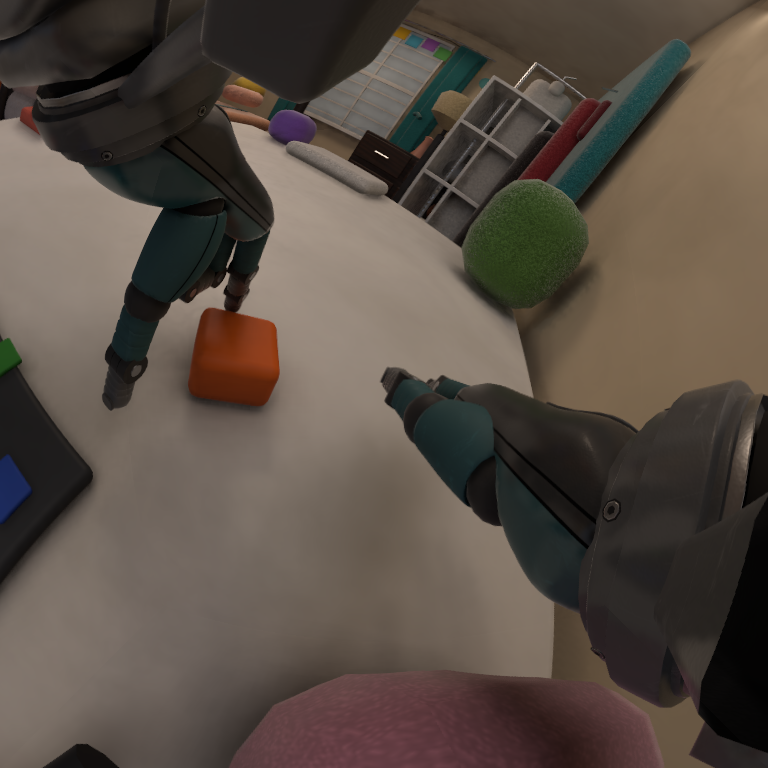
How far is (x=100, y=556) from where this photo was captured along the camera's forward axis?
102 millimetres

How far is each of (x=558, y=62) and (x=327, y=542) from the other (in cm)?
420.9

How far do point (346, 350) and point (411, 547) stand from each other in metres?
0.200

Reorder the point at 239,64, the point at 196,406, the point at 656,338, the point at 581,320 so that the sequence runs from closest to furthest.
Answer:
the point at 239,64
the point at 196,406
the point at 656,338
the point at 581,320

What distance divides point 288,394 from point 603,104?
1.942 meters

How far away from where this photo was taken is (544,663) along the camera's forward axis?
183 millimetres

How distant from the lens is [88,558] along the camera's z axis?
9.7 cm

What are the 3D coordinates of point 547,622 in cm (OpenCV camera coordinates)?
(15.0, 21.9, 21.8)

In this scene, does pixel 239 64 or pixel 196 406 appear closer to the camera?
pixel 239 64

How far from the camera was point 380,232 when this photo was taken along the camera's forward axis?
740 mm

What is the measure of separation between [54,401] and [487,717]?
0.833 ft

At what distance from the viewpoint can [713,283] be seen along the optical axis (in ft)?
0.966

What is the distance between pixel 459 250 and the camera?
1.220 metres

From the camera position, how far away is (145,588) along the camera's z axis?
0.352 feet

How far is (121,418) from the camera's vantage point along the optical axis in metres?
0.155

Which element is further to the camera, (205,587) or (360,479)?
(360,479)

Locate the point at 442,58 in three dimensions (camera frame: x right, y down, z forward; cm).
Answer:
(70.0, -389.4, 248.2)

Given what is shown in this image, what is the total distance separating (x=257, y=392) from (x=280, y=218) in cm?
40.6

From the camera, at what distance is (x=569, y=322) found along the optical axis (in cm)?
70.0

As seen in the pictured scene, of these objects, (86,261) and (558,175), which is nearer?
(86,261)

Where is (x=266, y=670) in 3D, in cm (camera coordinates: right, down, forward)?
(-5.9, 14.3, 11.1)

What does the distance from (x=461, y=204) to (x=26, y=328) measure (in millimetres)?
2442

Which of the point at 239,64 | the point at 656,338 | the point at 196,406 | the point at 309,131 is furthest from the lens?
the point at 309,131
